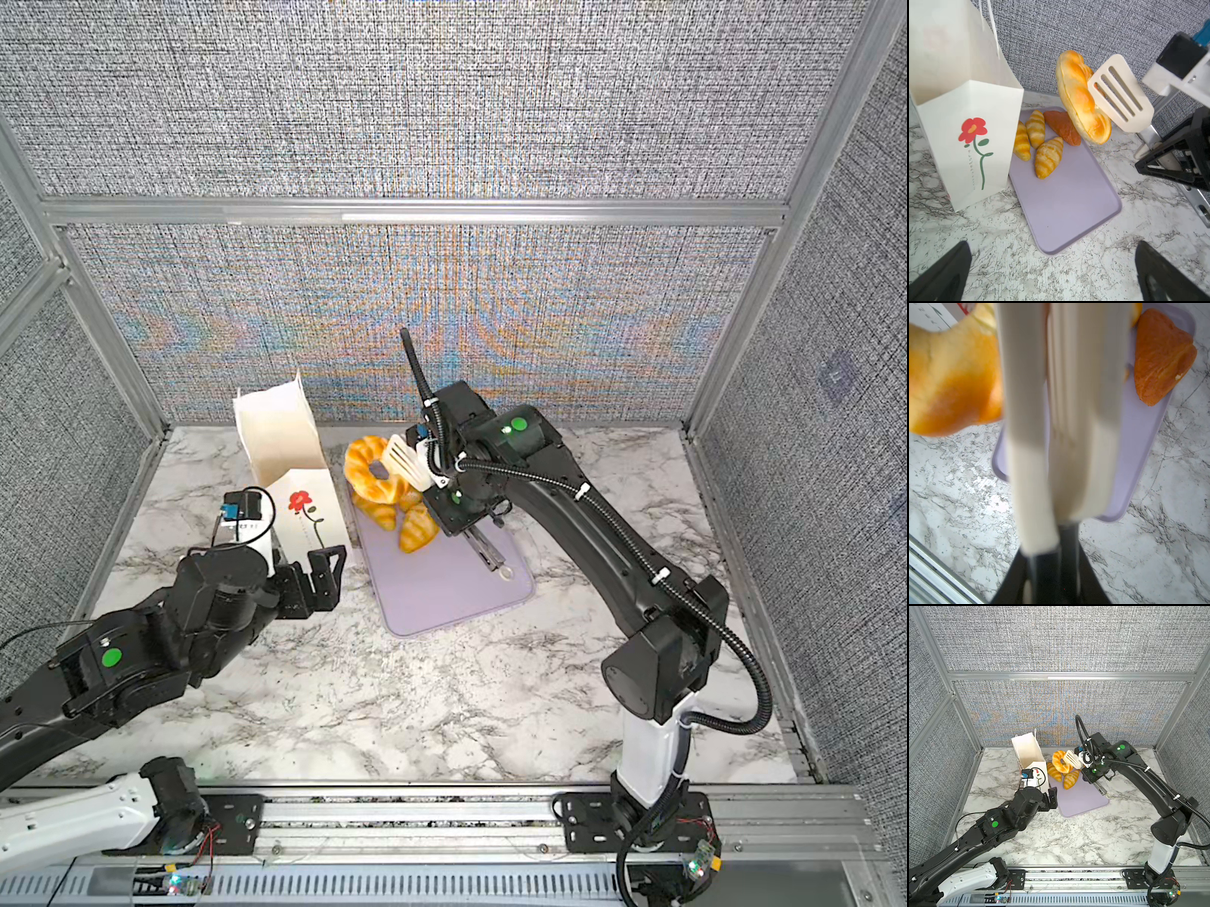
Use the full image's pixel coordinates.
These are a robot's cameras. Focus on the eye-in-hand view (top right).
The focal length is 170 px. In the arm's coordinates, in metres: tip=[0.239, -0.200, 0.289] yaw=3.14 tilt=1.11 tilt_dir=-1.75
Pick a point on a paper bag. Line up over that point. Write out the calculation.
Paper bag: at (970, 122)
Spot straight below the gripper: (998, 273)
Error right in the picture ~ -0.074 m
Error up in the picture ~ 0.128 m
Picture right, in the arm's axes = (cos(yaw), sin(yaw)) = (cos(3.14), sin(3.14)) = (-1.000, 0.002)
Picture up, in the arm's axes = (-sin(yaw), cos(yaw)) = (-0.002, -1.000)
Move = error right * picture right + error up * picture up = -0.074 * (-1.000, 0.002) + 0.128 * (-0.002, -1.000) = (0.074, -0.128) m
Target = tip + move = (0.239, -0.200) + (0.074, -0.128) = (0.313, -0.328) m
Distance to move = sqrt(0.074**2 + (-0.128)**2) = 0.148 m
Lined up before the move (within 0.02 m)? 0.148 >= 0.02, so no
